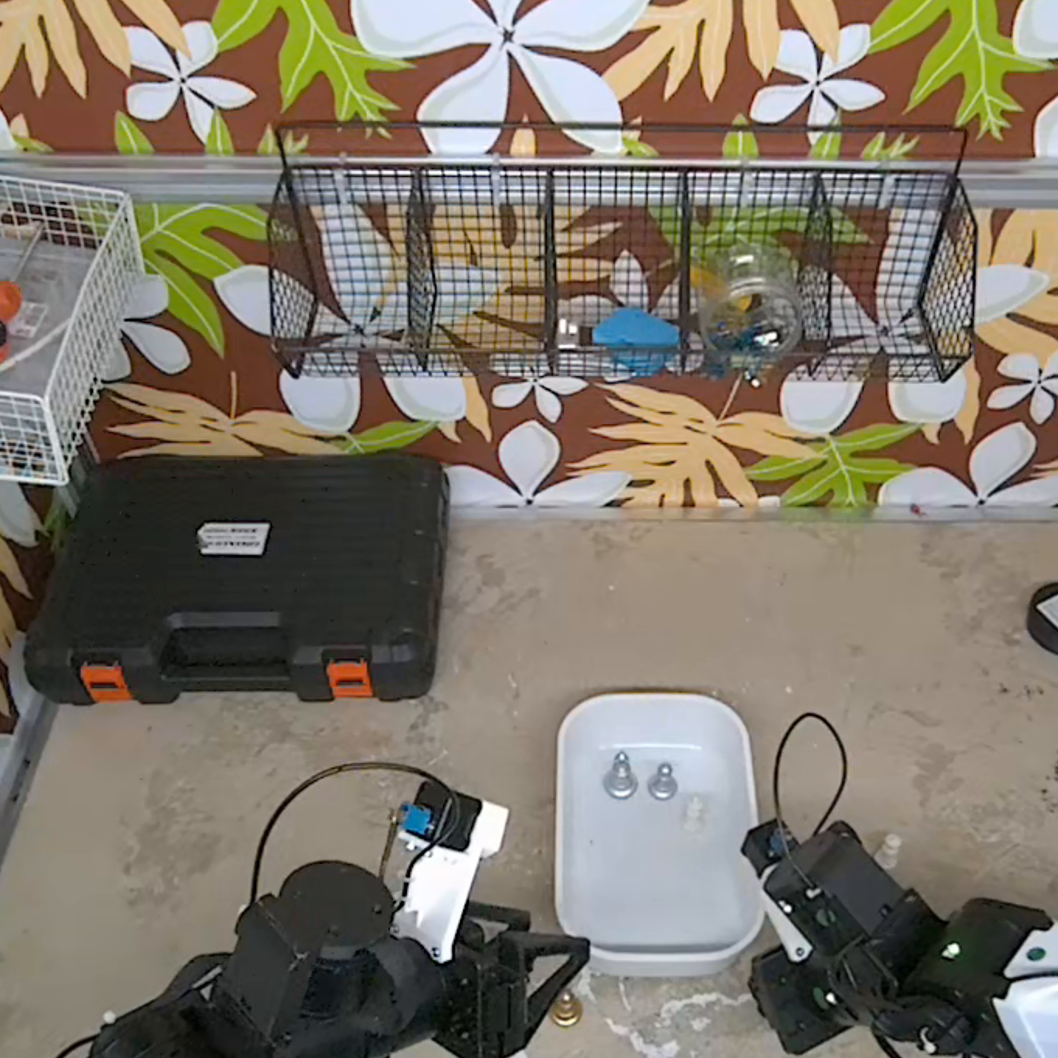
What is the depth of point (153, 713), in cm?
106.4
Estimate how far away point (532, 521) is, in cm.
125.6
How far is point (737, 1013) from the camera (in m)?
0.896
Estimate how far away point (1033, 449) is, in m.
1.214
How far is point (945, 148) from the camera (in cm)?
92.8
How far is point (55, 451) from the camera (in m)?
0.810
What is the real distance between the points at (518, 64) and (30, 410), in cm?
45.3
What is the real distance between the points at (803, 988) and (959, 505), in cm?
69.1
